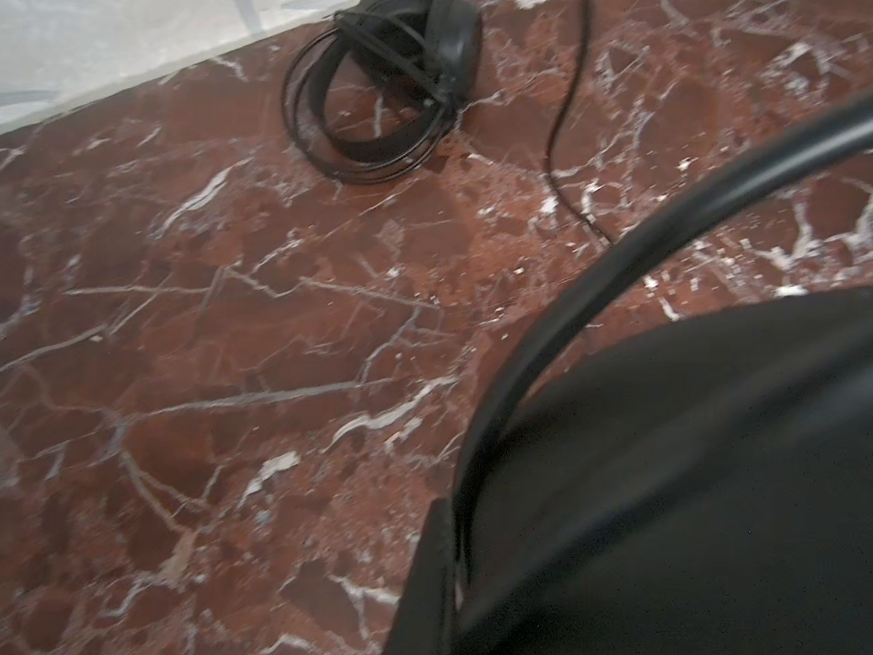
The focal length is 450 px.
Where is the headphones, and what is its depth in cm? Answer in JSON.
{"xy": [408, 33], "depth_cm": 46.1}
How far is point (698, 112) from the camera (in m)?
0.522
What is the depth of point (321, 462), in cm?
37.8
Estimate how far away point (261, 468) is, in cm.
37.7
